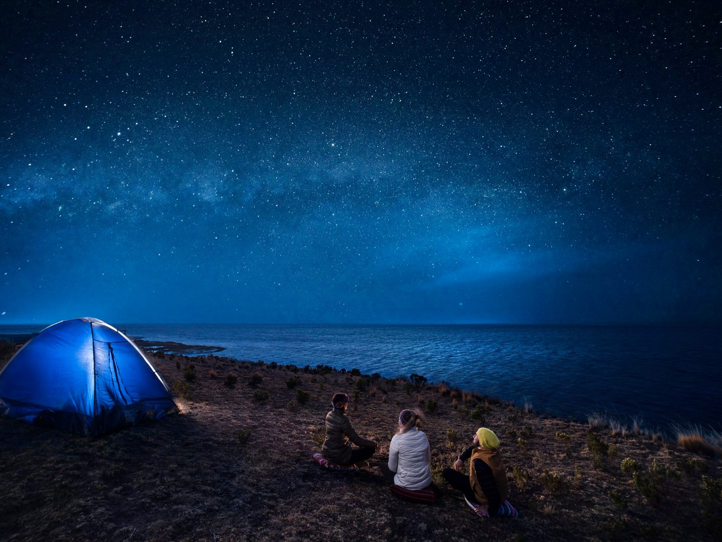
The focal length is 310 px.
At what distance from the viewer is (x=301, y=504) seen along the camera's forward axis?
5.87m

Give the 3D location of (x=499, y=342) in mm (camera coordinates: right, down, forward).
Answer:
(33679, 18209, 78646)

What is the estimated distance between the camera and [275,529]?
5079 millimetres

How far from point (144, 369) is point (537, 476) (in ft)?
37.5

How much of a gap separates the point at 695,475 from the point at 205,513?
11.3m

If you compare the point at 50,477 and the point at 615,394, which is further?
the point at 615,394

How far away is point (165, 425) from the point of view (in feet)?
29.7

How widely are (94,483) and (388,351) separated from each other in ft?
167

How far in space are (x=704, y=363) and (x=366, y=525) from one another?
57.1m

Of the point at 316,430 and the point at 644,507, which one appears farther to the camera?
the point at 316,430

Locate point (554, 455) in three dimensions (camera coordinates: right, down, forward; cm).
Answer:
(567, 550, 946)

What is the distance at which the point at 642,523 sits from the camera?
5948mm

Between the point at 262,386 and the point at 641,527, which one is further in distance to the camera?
the point at 262,386

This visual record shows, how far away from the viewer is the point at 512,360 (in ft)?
140

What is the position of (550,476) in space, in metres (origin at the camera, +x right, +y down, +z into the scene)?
(4.30, 4.75, 7.33)

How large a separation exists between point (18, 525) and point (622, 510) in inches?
417

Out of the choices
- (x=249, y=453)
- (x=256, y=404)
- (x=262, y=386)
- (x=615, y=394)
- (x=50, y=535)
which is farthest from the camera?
(x=615, y=394)

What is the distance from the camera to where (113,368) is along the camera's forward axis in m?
8.75

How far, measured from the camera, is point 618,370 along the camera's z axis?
35577mm

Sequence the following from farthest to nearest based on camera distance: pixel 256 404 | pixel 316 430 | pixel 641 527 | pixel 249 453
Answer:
1. pixel 256 404
2. pixel 316 430
3. pixel 249 453
4. pixel 641 527

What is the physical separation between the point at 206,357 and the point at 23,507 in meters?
31.3

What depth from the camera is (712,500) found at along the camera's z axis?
6.53m

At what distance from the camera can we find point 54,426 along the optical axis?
7702mm
